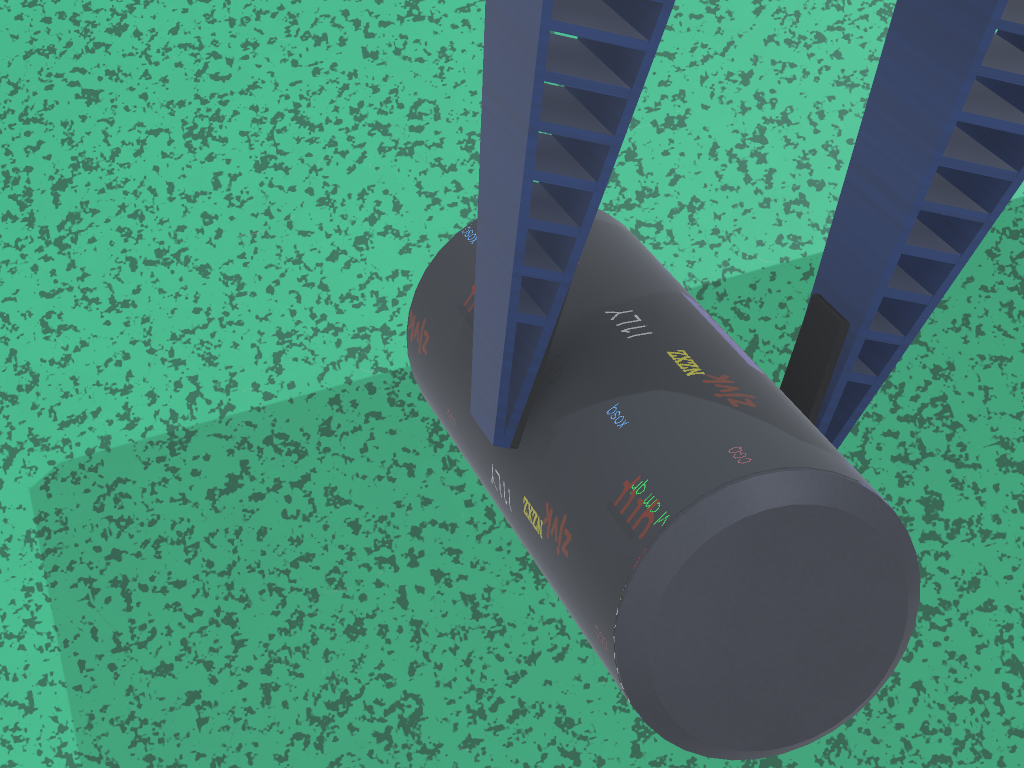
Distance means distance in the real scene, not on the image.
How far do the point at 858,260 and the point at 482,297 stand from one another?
0.226ft

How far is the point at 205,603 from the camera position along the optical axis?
1654 millimetres

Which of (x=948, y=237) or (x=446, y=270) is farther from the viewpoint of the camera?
(x=446, y=270)

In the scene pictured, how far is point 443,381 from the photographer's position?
544 millimetres

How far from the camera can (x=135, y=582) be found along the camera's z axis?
1665 mm

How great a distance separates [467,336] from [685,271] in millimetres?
1186

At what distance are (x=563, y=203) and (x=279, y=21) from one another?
4.462 feet

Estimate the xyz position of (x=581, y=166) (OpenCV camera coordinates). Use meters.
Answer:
(0.012, -0.037, 0.488)

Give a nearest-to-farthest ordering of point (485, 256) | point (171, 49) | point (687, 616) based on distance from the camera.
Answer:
point (687, 616), point (485, 256), point (171, 49)

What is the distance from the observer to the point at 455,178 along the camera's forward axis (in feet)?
5.782

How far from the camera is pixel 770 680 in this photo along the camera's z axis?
18.33 inches

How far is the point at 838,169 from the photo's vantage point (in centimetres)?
173.5

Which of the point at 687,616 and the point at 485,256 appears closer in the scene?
the point at 687,616

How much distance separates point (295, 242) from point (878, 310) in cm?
124.8

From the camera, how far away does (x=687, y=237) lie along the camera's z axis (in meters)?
1.726

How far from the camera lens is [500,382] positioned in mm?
496

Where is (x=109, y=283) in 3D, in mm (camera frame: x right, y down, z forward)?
(-246, -61, 1757)

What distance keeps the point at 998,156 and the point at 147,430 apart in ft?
4.062

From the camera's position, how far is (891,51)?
1.693ft

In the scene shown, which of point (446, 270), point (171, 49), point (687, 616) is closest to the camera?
point (687, 616)

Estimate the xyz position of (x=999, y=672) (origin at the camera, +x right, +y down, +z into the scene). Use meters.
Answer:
(0.268, 0.159, 1.582)

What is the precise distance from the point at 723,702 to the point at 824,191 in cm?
128.5
